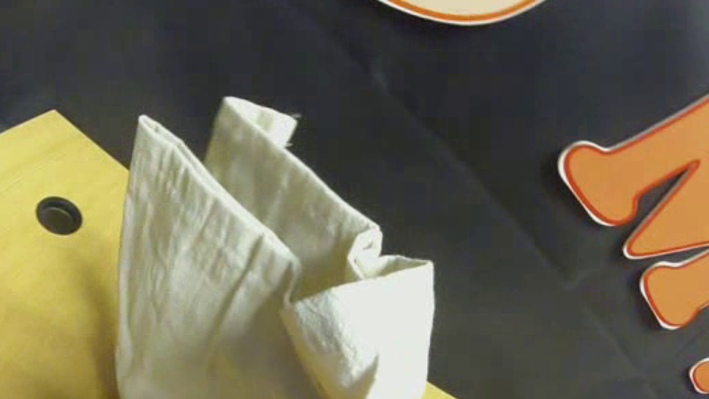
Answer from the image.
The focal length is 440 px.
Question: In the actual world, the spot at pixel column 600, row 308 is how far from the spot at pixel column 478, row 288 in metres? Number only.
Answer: 0.19

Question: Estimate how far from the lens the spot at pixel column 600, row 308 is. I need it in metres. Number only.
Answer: 0.53

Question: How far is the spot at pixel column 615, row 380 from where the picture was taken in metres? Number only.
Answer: 0.61

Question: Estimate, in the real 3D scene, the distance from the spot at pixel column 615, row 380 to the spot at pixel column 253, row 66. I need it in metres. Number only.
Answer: 0.79

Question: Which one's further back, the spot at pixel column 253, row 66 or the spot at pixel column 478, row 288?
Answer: spot at pixel column 478, row 288

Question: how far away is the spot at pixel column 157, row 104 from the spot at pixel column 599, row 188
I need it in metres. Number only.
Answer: 0.51

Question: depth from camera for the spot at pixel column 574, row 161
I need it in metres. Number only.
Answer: 0.42

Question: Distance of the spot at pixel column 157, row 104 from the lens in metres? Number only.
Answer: 0.46

